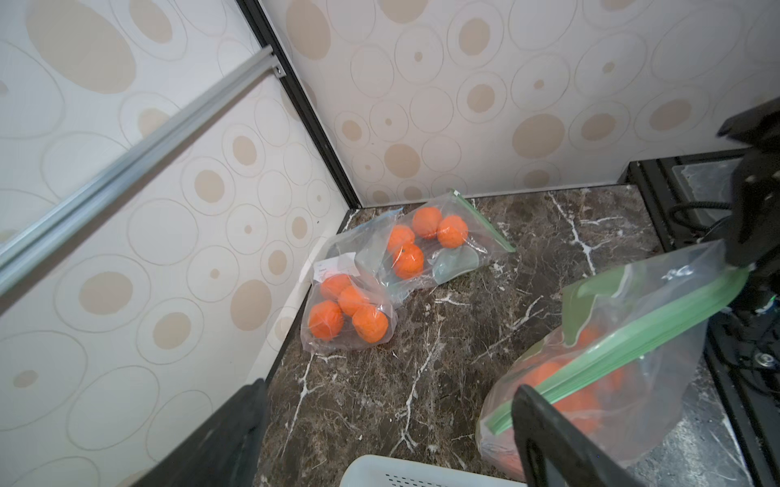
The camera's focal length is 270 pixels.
From the camera's view, to which side is the green zip strip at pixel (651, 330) displaced from the gripper, left or right? Answer: Right
Reading the photo right to left like a line of Arabic text, do you come to the green zip strip before or after the photo's centre? Answer: Before
